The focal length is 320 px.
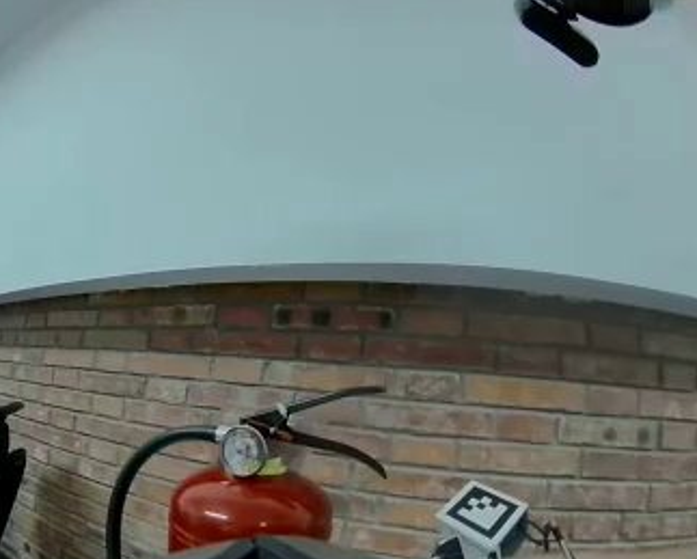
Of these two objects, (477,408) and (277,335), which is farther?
(277,335)

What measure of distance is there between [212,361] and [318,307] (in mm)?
250

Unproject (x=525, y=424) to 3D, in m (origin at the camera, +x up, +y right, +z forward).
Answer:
(-0.236, 0.332, 0.546)

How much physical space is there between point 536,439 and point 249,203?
0.652 metres

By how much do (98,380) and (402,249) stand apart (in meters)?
0.764

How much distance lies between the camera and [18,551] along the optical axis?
442mm

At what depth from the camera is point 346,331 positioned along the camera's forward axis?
2.050ft

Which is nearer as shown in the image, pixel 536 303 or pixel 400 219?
pixel 400 219

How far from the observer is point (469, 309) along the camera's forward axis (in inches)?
24.51

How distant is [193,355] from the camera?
0.633m

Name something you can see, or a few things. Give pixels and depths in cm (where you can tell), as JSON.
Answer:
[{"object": "brick wall", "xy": [600, 428]}, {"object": "extinguisher", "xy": [251, 510], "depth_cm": 17.0}]

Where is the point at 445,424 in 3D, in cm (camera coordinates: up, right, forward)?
(-24.6, 18.4, 55.5)

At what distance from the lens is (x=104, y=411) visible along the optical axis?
1.972ft

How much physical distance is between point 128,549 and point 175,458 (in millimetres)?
298

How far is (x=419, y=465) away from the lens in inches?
20.94

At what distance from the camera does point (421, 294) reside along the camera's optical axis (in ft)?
2.093

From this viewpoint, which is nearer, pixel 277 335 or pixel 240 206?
pixel 240 206

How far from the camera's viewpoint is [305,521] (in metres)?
0.178
